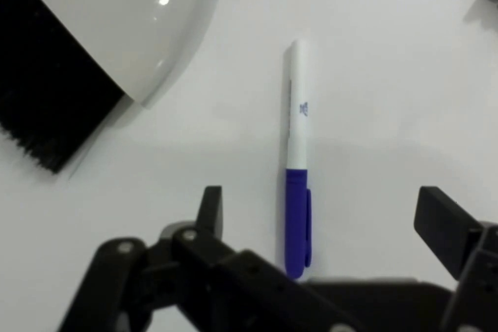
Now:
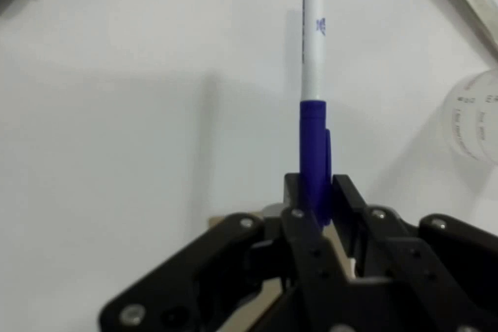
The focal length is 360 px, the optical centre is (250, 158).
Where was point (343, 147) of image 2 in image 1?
hidden
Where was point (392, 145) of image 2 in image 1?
out of view
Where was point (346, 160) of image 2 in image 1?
hidden
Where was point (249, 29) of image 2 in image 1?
[372, 128]
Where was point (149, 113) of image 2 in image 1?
[261, 224]
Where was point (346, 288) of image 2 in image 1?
on the gripper
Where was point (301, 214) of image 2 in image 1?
on the gripper
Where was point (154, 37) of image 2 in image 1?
[268, 142]
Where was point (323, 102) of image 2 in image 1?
moved
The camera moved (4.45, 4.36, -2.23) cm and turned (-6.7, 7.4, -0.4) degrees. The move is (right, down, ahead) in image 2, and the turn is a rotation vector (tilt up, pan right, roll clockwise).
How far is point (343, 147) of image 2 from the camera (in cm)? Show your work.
In image 1: hidden, so can't triangulate
Estimated depth ≈ 26.6 cm
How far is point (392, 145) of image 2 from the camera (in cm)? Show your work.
In image 1: out of view, so can't triangulate
Estimated depth ≈ 27.4 cm
